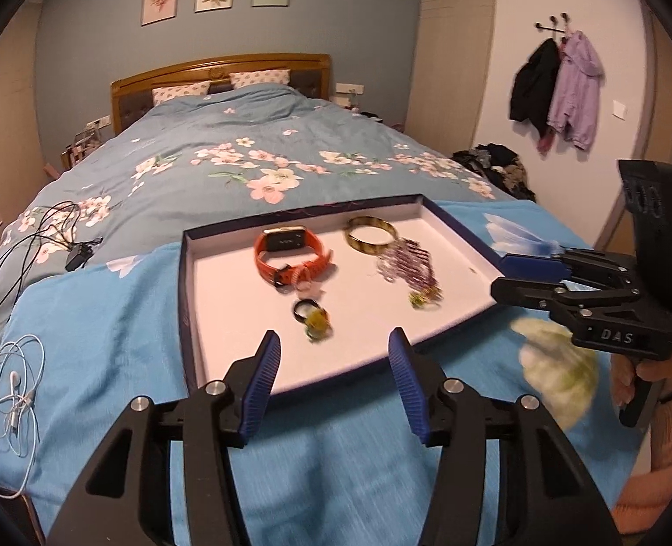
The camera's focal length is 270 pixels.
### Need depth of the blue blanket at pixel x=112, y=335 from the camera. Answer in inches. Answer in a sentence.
Seen from the camera, the blue blanket at pixel x=112, y=335 lies at a depth of 6.4 inches.

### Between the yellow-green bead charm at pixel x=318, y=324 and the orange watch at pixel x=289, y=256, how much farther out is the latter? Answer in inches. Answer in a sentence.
Taking the yellow-green bead charm at pixel x=318, y=324 as the reference, the orange watch at pixel x=289, y=256 is farther away by 2.8 inches.

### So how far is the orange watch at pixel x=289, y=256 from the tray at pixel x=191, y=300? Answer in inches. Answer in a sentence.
A straight line from the orange watch at pixel x=289, y=256 to the tray at pixel x=191, y=300 would be 4.2 inches long.

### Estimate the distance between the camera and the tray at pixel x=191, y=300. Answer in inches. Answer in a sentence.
The tray at pixel x=191, y=300 has a depth from the camera of 8.0 inches.

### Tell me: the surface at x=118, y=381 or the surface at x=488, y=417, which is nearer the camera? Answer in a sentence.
Looking at the surface at x=118, y=381 and the surface at x=488, y=417, the camera sits closer to the surface at x=488, y=417.

